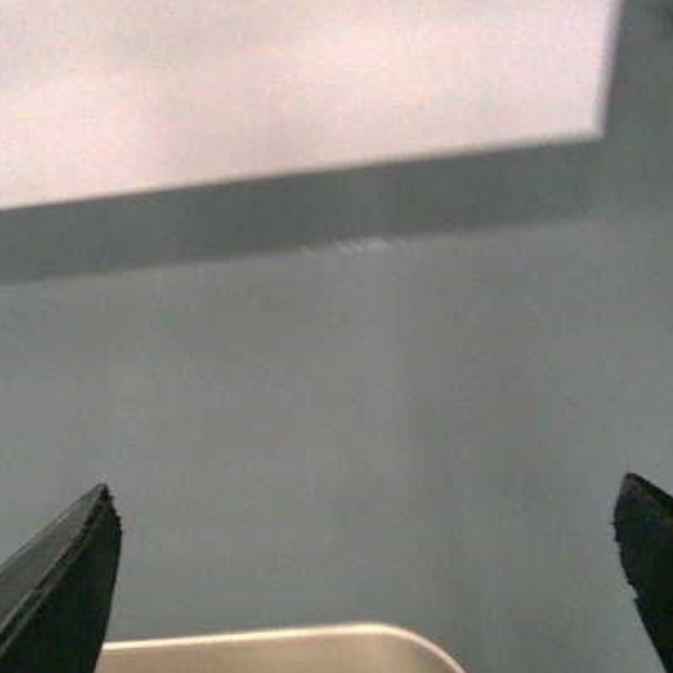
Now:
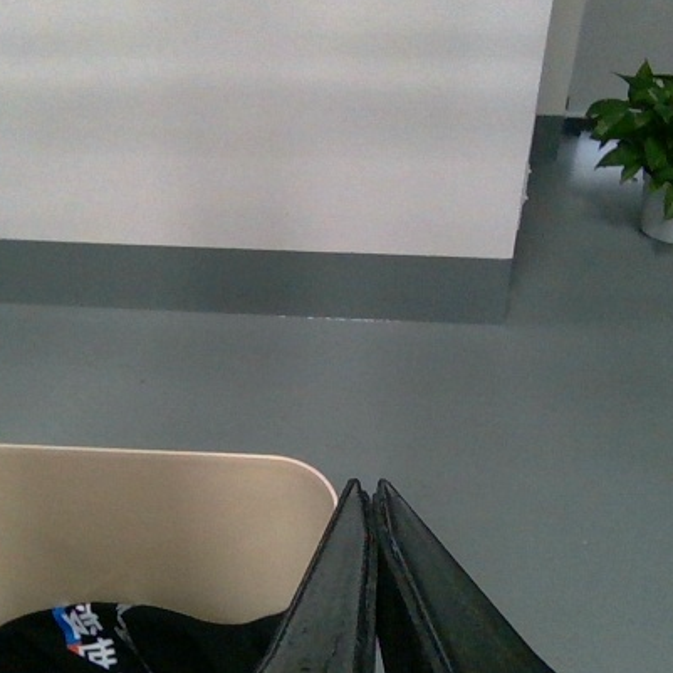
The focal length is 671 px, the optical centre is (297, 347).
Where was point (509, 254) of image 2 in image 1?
[594, 127]
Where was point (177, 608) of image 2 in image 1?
out of view
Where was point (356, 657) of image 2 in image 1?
on the gripper
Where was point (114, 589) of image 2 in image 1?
out of view
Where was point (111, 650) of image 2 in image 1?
out of view
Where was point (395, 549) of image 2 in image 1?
on the gripper
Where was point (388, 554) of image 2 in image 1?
on the gripper
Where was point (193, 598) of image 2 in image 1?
out of view
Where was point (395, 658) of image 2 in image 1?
on the gripper
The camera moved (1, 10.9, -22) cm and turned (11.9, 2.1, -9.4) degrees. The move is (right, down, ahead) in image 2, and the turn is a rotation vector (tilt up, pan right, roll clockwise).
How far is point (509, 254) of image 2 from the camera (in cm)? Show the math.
Same point in image 1: (594, 127)
Lens distortion: small
Without the rotation = (594, 127) rotated by (-11.9, -2.1, 9.4) degrees = (574, 321)
Shift in y = 321 − 254 = 67 px
Pixels from centre = 321 − 347 = -26 px
Depth = (focal length × move down − pixels from centre × move ahead) ÷ shift = (671 × 10.9 − (-26) × (-22)) ÷ 67 = (7313.9 − 572) ÷ 67 = 6741.9 ÷ 67 = 100.6 cm
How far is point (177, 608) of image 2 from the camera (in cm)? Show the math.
Same point in image 1: out of view, so can't triangulate
Depth ≈ 53.7 cm
